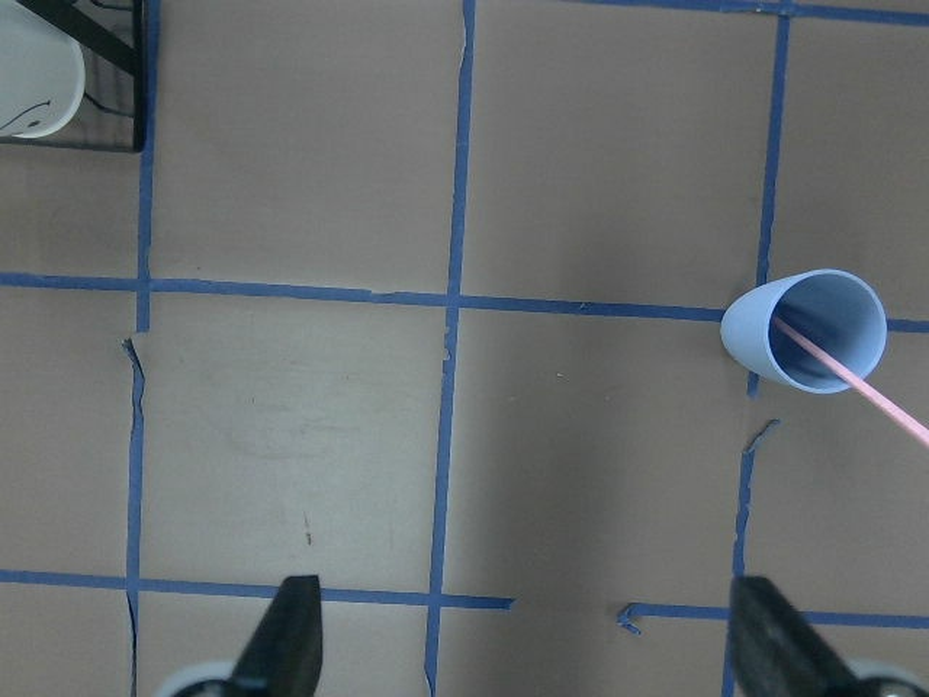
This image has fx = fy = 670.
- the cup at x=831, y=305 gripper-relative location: right: 24.0 cm, then up: 5.6 cm, then forward: 31.4 cm
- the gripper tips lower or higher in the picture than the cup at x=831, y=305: lower
